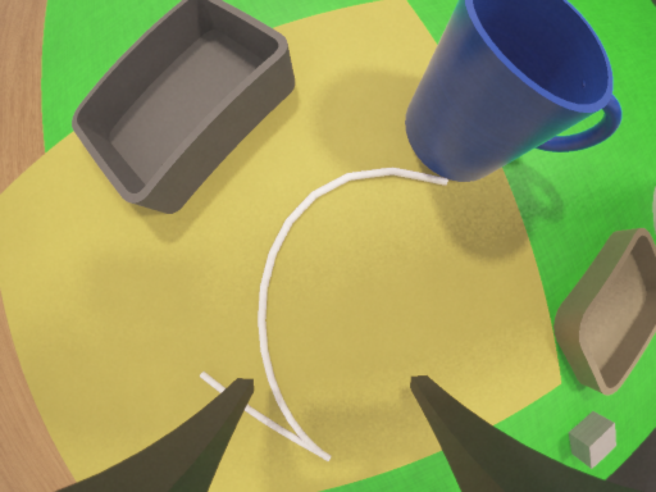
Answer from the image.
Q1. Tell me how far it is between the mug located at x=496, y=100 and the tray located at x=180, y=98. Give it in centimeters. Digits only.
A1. 18.6

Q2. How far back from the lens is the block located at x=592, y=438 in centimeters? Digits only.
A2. 14.3

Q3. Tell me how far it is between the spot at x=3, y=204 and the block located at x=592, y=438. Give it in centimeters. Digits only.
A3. 53.5

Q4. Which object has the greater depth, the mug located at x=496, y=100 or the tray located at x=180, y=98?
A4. tray

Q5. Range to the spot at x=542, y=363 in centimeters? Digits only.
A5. 16.9

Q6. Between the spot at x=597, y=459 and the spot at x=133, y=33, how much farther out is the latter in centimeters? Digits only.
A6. 5.2

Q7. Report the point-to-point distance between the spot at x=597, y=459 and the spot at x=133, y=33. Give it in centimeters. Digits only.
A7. 50.9

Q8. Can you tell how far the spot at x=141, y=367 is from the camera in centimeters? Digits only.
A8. 17.3

